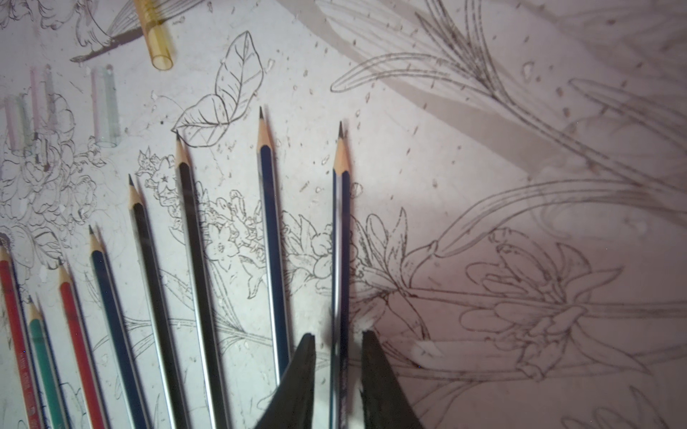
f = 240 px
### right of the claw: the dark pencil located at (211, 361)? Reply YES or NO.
NO

